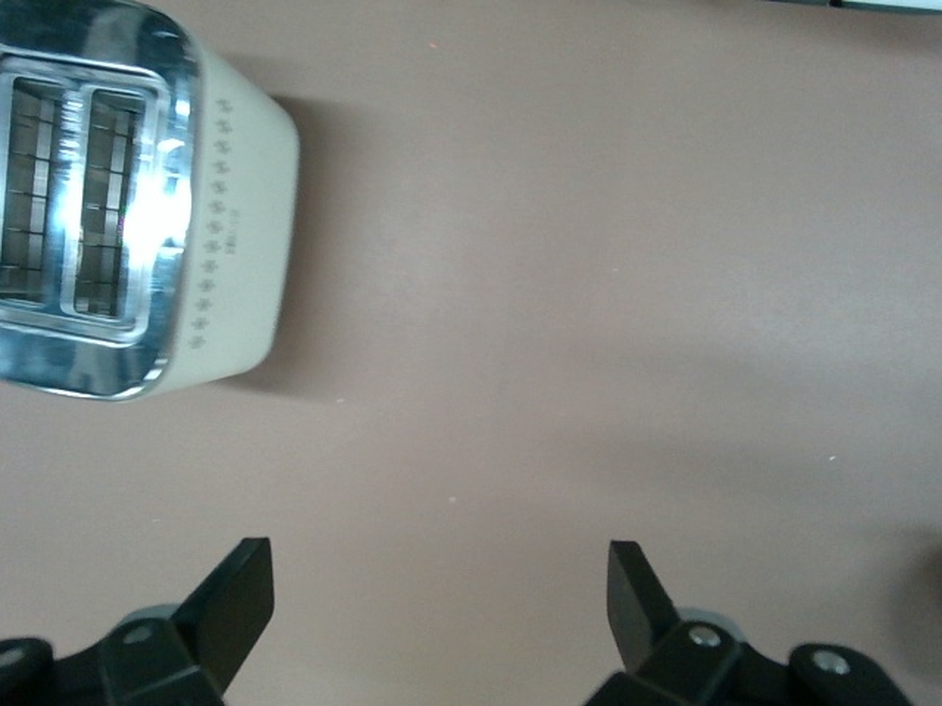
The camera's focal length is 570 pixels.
With depth held fixed, what translation aligns the gripper with the toaster? [cm]
left by 19.0, up by 16.2
What's the approach distance from the fingertips to the toaster? [cm] Leave out the unit.
19.7
